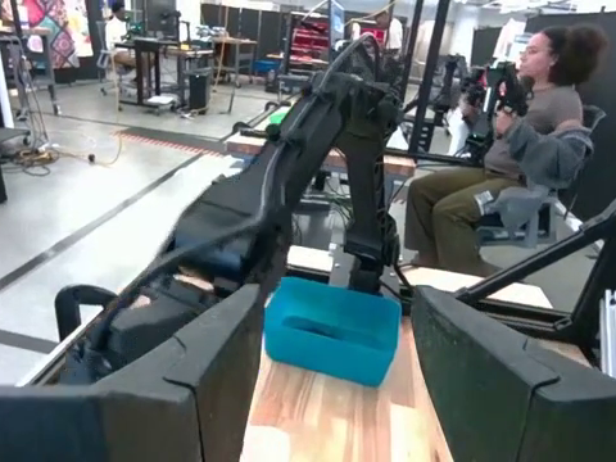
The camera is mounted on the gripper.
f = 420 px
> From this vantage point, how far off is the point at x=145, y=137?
Its depth is about 465 centimetres.
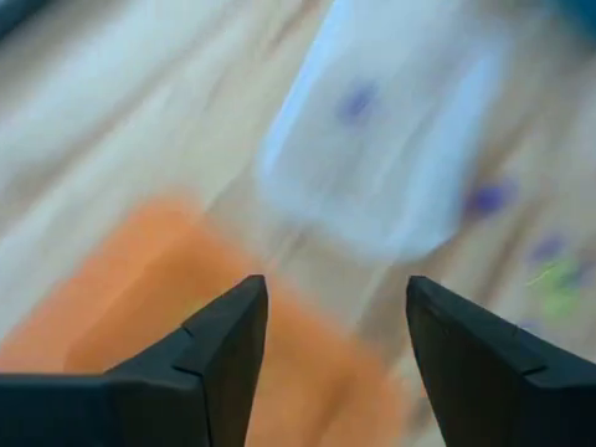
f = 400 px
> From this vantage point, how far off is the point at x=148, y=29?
Its depth is about 31 centimetres.
